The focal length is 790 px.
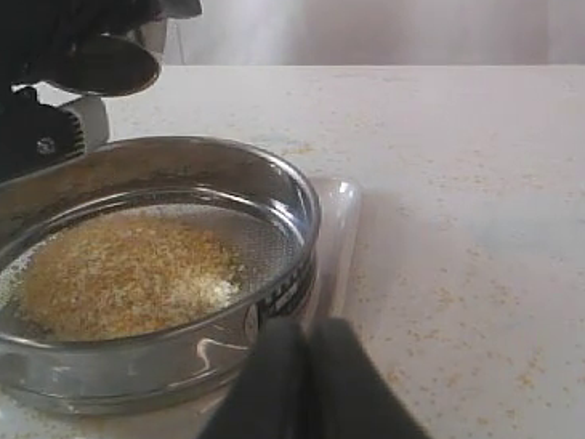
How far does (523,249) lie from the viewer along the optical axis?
46.5 cm

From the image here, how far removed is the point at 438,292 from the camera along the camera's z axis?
43.8 cm

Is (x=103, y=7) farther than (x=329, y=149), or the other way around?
(x=329, y=149)

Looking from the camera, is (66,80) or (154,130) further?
(154,130)

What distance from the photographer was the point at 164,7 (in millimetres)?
389

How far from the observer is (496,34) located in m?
0.774

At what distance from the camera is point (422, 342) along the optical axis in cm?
40.5

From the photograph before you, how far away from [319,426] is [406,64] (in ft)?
2.484

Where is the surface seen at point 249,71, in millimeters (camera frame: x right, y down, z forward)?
(-43, -149, 784)

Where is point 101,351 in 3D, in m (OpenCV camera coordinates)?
(-0.083, 0.057, 0.349)

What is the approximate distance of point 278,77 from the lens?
757 mm

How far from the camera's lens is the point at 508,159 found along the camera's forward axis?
561 millimetres

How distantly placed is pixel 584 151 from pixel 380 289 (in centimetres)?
21.4

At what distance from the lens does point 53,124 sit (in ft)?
1.253

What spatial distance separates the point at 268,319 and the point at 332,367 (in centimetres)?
28.9

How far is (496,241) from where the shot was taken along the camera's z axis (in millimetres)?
474

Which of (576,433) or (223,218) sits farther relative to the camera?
(223,218)

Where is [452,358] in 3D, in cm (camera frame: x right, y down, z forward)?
(7.8, 6.7, 39.2)

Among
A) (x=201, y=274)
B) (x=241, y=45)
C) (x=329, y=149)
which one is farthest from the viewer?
(x=241, y=45)

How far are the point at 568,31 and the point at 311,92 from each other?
259 mm

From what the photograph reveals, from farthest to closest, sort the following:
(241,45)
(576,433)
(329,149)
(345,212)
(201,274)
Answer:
(241,45) > (329,149) > (345,212) > (201,274) > (576,433)

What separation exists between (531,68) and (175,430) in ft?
1.610

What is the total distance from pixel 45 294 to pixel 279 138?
25.4cm
